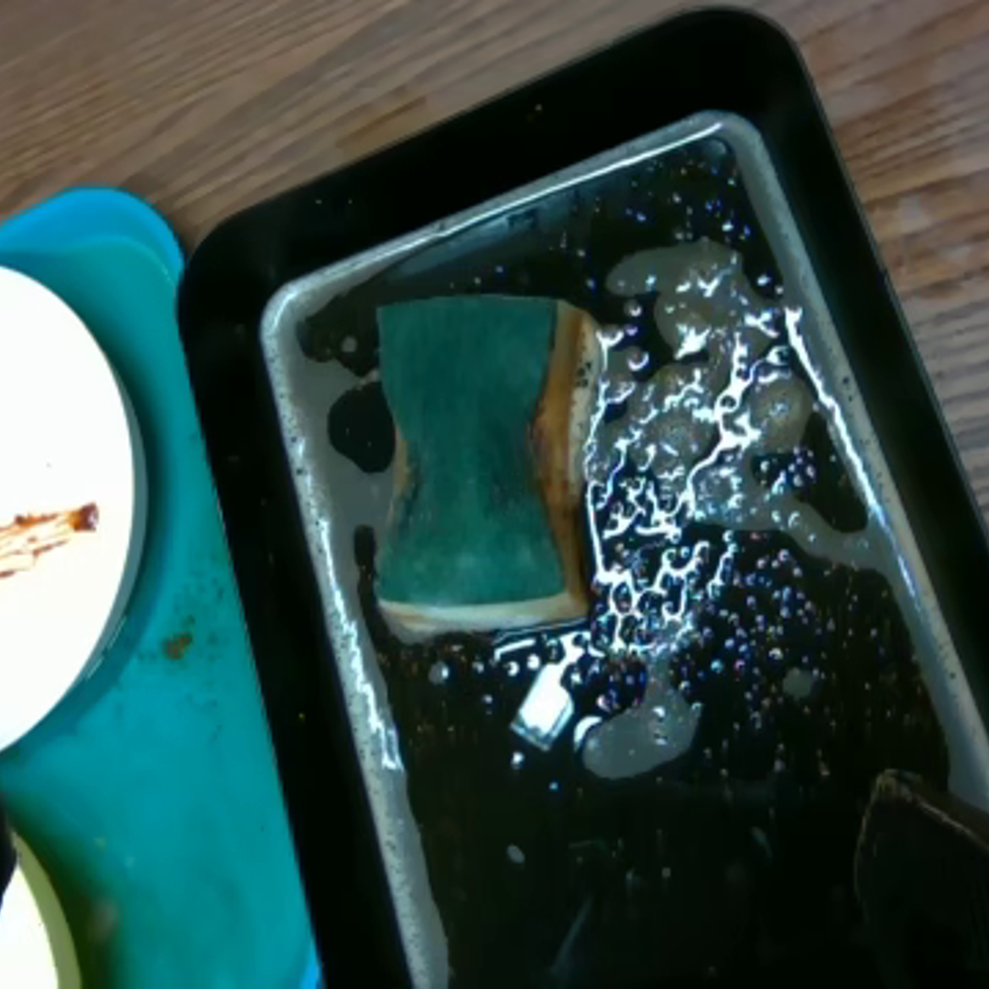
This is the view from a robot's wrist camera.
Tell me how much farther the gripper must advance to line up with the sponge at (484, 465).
Around 15.4 cm
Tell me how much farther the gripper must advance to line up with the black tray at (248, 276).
Around 21.8 cm
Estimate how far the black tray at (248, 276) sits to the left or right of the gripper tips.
6.0 cm left
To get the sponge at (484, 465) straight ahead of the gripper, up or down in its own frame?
Down
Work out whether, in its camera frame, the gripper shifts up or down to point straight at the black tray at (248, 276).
Up
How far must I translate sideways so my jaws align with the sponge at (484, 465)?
1.4 cm right
